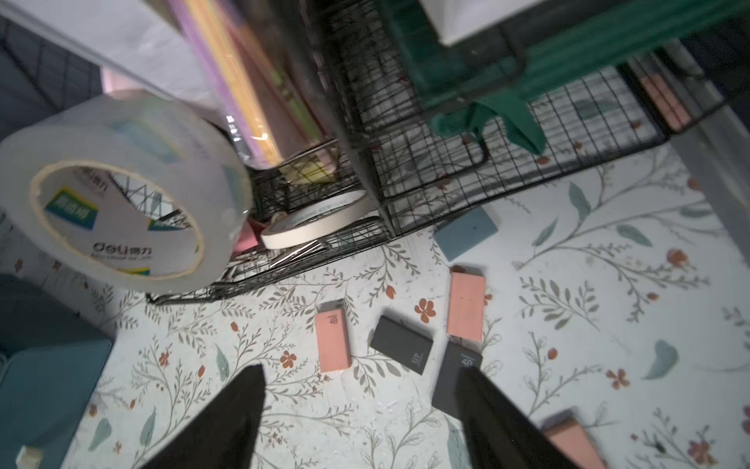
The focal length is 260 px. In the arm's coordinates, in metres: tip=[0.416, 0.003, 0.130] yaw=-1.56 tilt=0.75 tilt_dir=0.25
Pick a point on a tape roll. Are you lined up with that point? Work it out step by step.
Tape roll: pixel (131, 134)
Where the gripper would land if it went straight down: (398, 340)
Error right in the image ≈ -0.116 m
Error up in the image ≈ 0.100 m
Image right, in the arm's axes = (cos(yaw), sin(yaw)) = (cos(-1.56), sin(-1.56)) = (0.011, -1.000)
Image up, in the arm's axes = (-sin(yaw), cos(yaw)) = (1.000, 0.011)
Move = error right * image right + error up * image up = -0.116 * (0.011, -1.000) + 0.100 * (1.000, 0.011) = (0.099, 0.117) m
New position = tip + move = (0.416, 0.003) + (0.099, 0.117) = (0.515, 0.120) m
Length of the move = sqrt(0.099^2 + 0.117^2) = 0.153 m
Lined up (within 0.02 m)? 0.153 >= 0.02, so no
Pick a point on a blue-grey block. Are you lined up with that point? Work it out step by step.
Blue-grey block: pixel (472, 227)
Where the gripper would land if it went straight down: (398, 340)
Error right in the image ≈ 0.062 m
Error up in the image ≈ 0.081 m
Image right, in the arm's axes = (cos(yaw), sin(yaw)) = (cos(-1.56), sin(-1.56)) = (0.011, -1.000)
Image up, in the arm's axes = (-sin(yaw), cos(yaw)) = (1.000, 0.011)
Move = error right * image right + error up * image up = 0.062 * (0.011, -1.000) + 0.081 * (1.000, 0.011) = (0.082, -0.061) m
New position = tip + move = (0.416, 0.003) + (0.082, -0.061) = (0.498, -0.058) m
Length of the move = sqrt(0.082^2 + (-0.061)^2) = 0.102 m
Lined up (within 0.02 m)? 0.102 >= 0.02, so no
